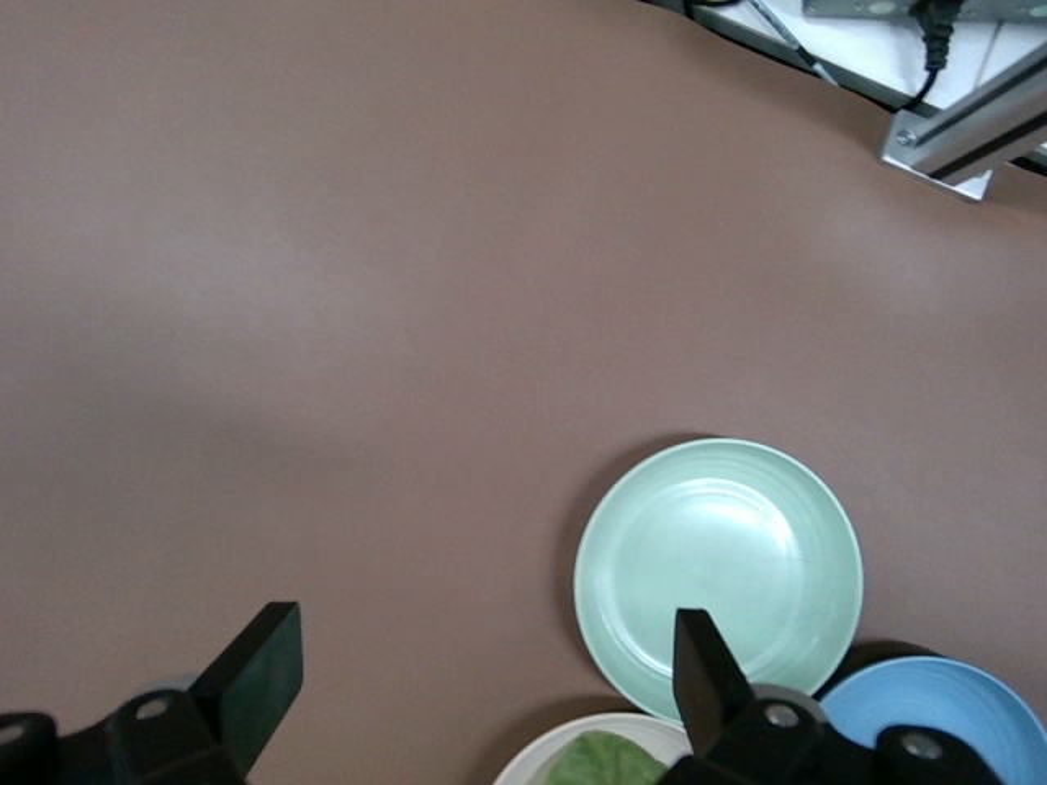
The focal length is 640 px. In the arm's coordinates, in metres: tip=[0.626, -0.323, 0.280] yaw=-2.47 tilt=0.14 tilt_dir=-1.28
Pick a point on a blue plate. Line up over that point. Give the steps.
Blue plate: pixel (939, 694)
Spot straight below the gripper: (494, 505)
Error right in the picture ≈ 0.308 m
Error up in the picture ≈ -0.136 m
Picture right, in the arm's axes = (cos(yaw), sin(yaw)) = (cos(-2.47), sin(-2.47)) = (-0.783, -0.622)
Picture up, in the arm's axes = (-sin(yaw), cos(yaw)) = (0.622, -0.783)
Move = error right · picture right + error up · picture up = 0.308 · (-0.783, -0.622) + (-0.136) · (0.622, -0.783) = (-0.326, -0.085) m
New position = tip + move = (0.626, -0.323) + (-0.326, -0.085) = (0.300, -0.408) m
Length of the move = √((-0.326)² + (-0.085)²) = 0.337 m
Lined up before moving (within 0.02 m)? 0.337 ≥ 0.02, so no
